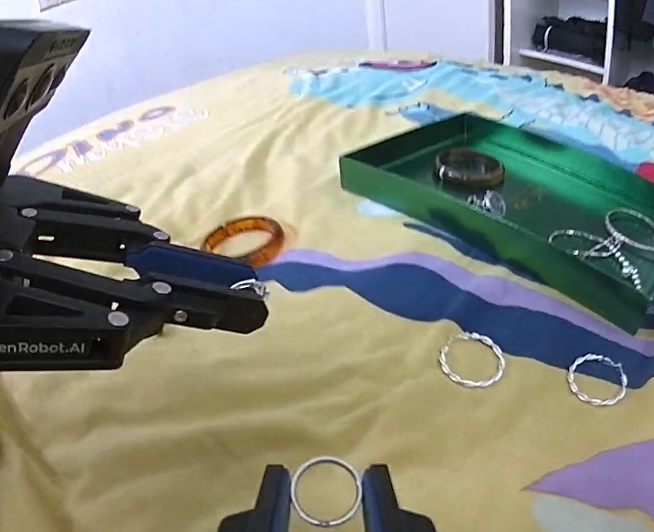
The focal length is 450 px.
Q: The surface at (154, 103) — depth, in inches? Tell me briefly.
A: From where the picture was taken, the surface at (154, 103) is about 39.2 in away.
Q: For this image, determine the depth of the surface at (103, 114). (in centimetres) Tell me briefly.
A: The distance from the camera to the surface at (103, 114) is 166.1 cm.
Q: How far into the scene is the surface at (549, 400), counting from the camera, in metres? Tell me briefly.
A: The distance between the lens and the surface at (549, 400) is 0.221 m.
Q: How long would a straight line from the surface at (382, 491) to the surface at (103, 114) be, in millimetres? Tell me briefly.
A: From the surface at (382, 491) to the surface at (103, 114) it is 1972 mm.
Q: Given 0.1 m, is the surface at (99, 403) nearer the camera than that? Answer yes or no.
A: No.
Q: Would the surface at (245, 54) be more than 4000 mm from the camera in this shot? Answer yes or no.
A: No.
